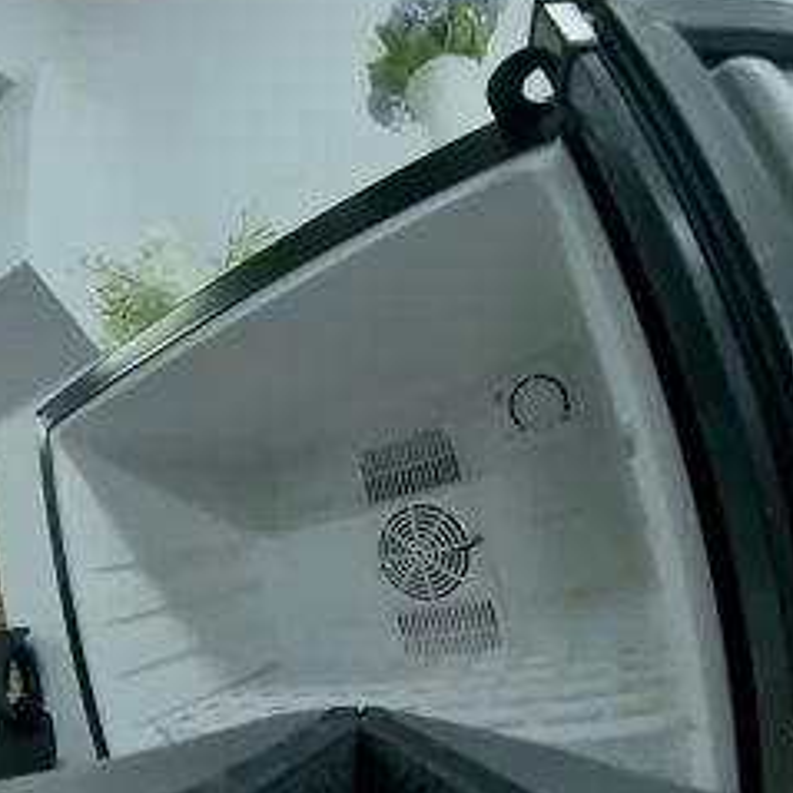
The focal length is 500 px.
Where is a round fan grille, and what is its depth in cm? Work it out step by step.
Pixel: (429, 549)
Endpoints: (390, 518), (458, 586)
Size in the image = √((458 − 390)² + (586 − 518)²) = 96 px
Actual size ≈ 7.8 cm
Depth = focal length × actual size ÷ size in the image = 500 × 7.8 ÷ 96 = 40.6 cm
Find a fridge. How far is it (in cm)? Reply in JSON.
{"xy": [738, 426], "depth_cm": 10.5}
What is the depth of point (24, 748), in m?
0.601
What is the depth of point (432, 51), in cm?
35.4
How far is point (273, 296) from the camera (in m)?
0.228
